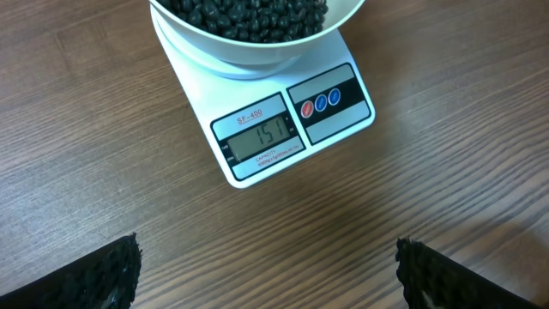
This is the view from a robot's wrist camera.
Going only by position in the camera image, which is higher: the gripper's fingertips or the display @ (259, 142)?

the display @ (259, 142)

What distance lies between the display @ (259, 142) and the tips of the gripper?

approximately 15 centimeters

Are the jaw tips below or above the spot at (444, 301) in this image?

above

